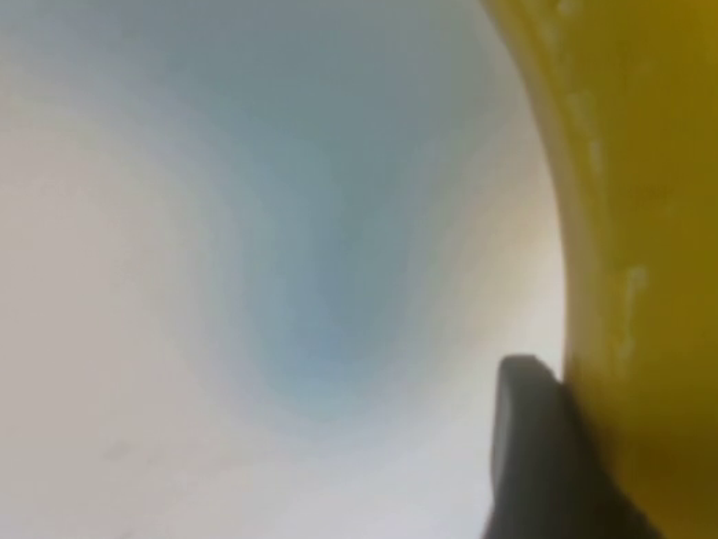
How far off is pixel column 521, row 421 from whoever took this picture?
96 mm
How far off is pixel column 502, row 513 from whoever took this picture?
76 mm
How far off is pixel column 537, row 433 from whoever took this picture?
92 mm
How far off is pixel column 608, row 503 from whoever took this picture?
78 mm
